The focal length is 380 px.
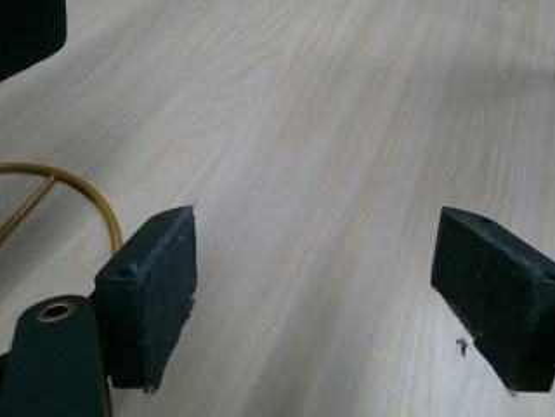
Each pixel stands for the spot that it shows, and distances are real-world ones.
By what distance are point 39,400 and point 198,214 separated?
16.4 centimetres

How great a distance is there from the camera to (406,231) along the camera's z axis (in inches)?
8.17

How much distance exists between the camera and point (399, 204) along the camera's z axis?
0.218 meters

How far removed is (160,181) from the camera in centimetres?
22.5

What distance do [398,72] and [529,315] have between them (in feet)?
0.845

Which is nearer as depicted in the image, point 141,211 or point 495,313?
point 495,313

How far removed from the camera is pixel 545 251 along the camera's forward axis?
0.202 m

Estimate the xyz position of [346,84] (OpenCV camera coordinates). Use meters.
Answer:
(0.052, -0.093, 0.282)

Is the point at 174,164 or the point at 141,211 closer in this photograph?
the point at 141,211

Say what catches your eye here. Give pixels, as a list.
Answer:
- yellow wire stand (45,185)

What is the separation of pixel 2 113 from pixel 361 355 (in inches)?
10.80

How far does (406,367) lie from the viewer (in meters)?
0.166

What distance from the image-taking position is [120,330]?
0.072 meters

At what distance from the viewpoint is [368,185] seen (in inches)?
8.90

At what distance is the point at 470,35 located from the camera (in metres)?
0.325

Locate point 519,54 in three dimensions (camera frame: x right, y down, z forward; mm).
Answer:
(202, -128, 309)

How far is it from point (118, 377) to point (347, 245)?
0.476 ft

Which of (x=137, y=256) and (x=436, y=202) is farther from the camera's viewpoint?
(x=436, y=202)
